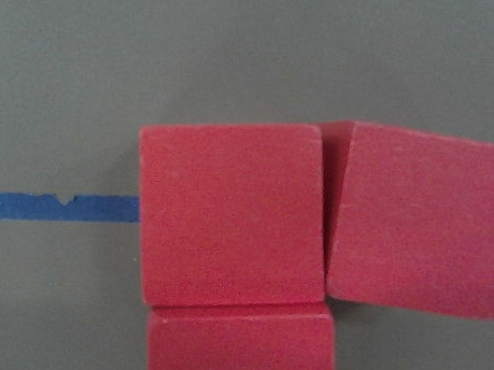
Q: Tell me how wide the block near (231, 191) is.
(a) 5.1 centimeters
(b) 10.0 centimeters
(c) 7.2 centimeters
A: (a)
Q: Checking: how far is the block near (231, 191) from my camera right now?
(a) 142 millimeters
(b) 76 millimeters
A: (a)
